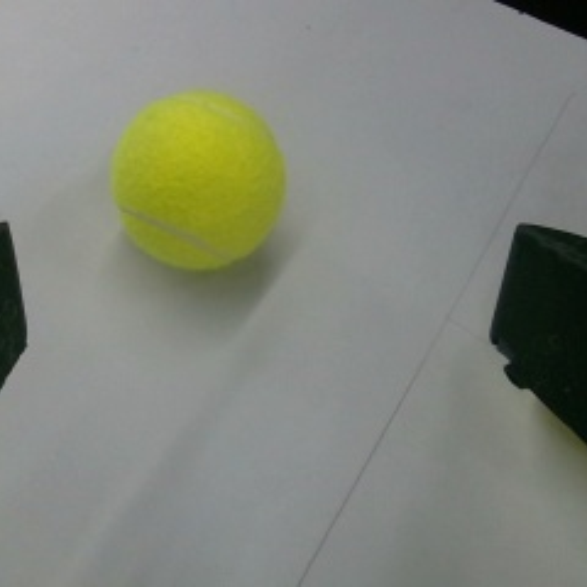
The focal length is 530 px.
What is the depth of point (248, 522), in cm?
17.5
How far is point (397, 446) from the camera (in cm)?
19.3
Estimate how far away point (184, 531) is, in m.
0.172
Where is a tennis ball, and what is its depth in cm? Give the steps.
Position in the image: (196, 157)
Edges: (199, 91), (199, 267)
Size in the image = 267 - 91 = 176 px
Real size ~ 6.1 cm
Distance = focal length * real size / size in the image = 530 * 6.1 / 176 = 18.4 cm
